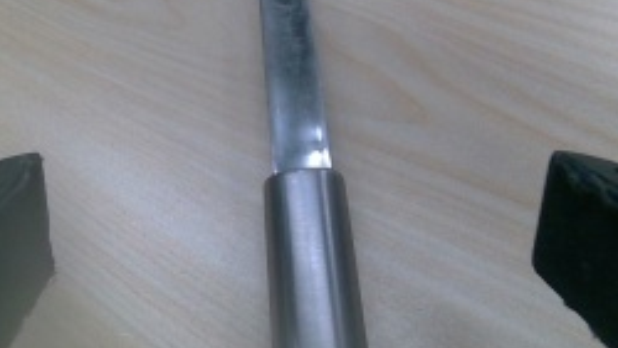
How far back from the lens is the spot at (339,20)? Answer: ~19.4 cm.
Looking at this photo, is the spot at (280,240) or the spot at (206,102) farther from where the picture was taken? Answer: The spot at (206,102).
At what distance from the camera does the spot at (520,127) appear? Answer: ~16.9 cm.
